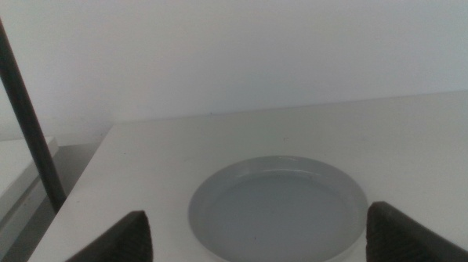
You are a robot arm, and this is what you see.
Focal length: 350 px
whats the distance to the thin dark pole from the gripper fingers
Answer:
38.0 cm
